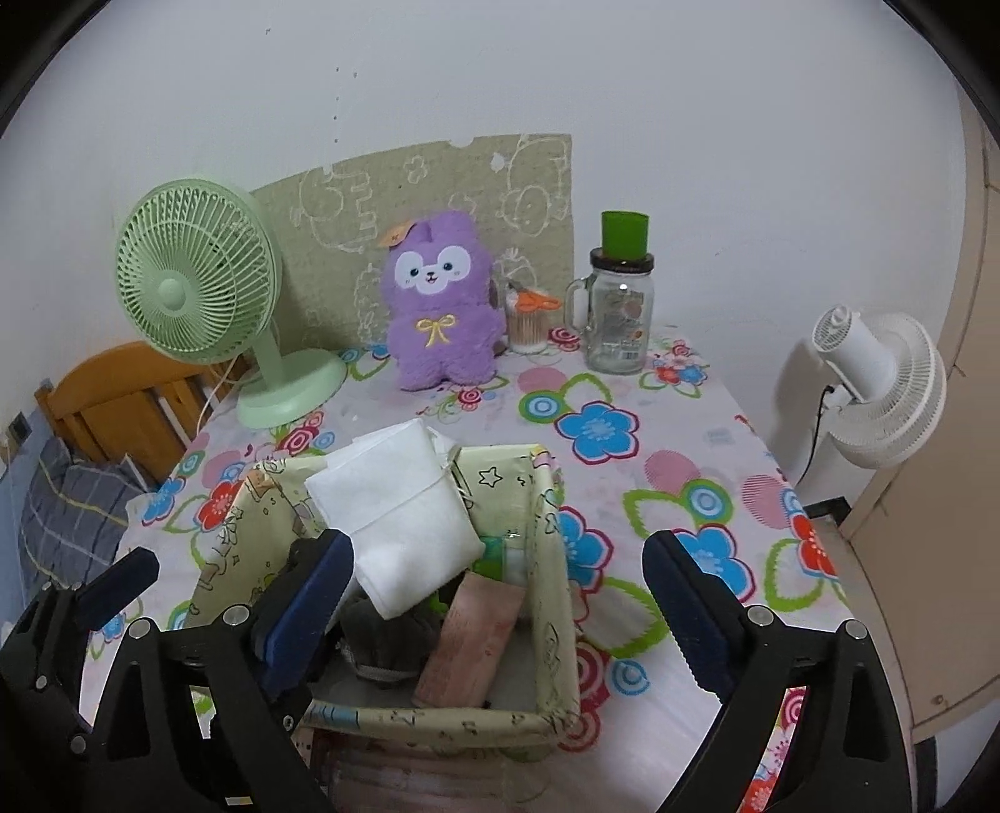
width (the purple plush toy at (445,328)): 12 cm
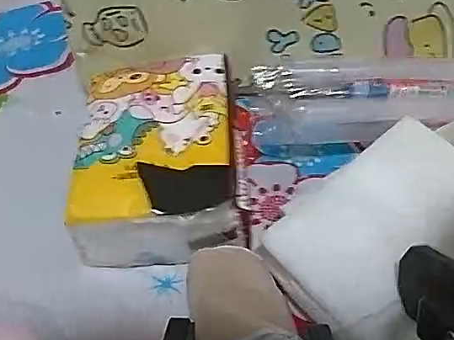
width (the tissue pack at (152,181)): 5 cm
